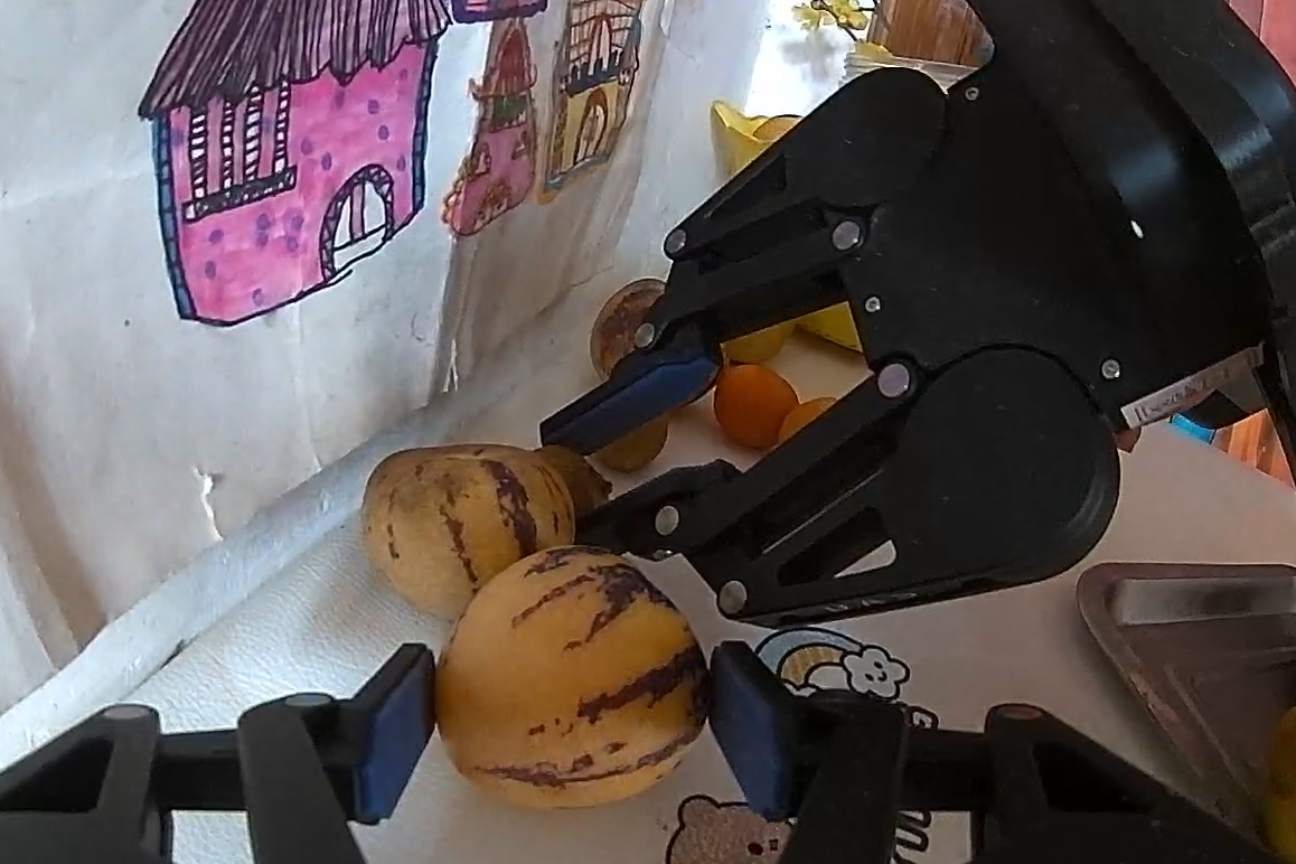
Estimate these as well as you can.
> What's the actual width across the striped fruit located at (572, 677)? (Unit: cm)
roughly 4.7 cm
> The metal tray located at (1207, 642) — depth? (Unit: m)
roughly 0.253 m
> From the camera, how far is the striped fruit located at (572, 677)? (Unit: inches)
roughly 5.2 in
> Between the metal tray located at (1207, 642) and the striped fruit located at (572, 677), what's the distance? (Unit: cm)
roughly 28.4 cm
